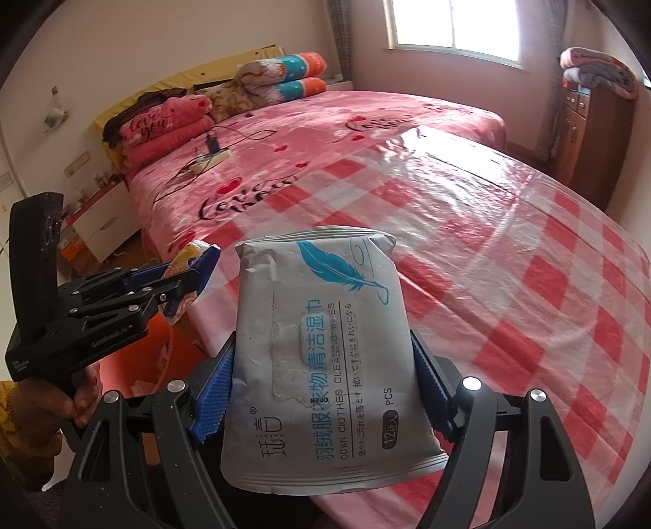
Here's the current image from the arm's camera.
Prompt: depth of pixel <155, 130>
A) 1086 millimeters
B) 1859 millimeters
Response: A

Prompt: depth of pixel <168, 333>
A) 211 millimeters
B) 394 millimeters
C) 734 millimeters
Response: B

Prompt: depth of pixel <275, 340>
A) 98 millimeters
B) 154 millimeters
Response: A

Prompt: depth of pixel <199, 114>
A) 2360 millimeters
B) 355 millimeters
C) 1256 millimeters
D) 668 millimeters
Response: C

